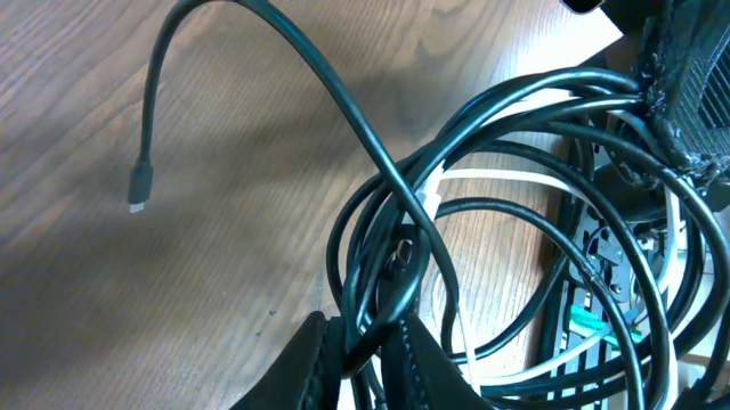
**Question:** if the hand moves 10 cm straight ahead, does it still fall short of the small plug at pixel x=140, y=178
**Answer:** yes

**Question:** Tell me whether the small plug at pixel x=140, y=178 is left or right of the end effector. Tell me briefly.
**Answer:** My answer: left.

